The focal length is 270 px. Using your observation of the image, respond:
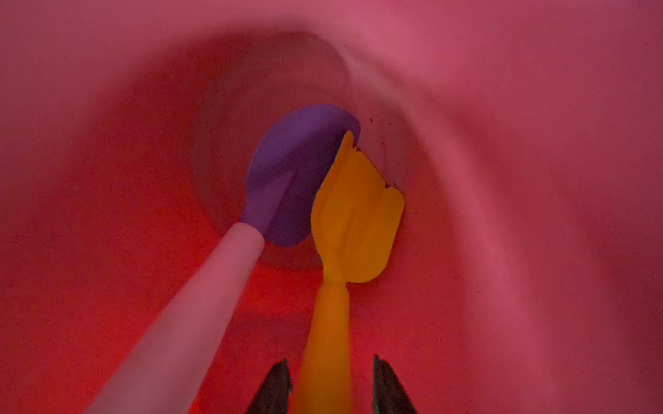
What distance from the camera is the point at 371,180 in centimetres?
16.1

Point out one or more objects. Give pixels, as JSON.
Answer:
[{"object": "yellow trowel", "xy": [355, 213]}, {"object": "purple trowel", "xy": [290, 170]}]

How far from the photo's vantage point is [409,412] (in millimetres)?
68

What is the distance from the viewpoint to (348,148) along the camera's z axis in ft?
0.51

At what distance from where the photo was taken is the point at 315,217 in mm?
140

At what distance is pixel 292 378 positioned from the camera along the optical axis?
14.3 cm

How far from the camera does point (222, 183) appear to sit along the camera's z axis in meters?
0.20
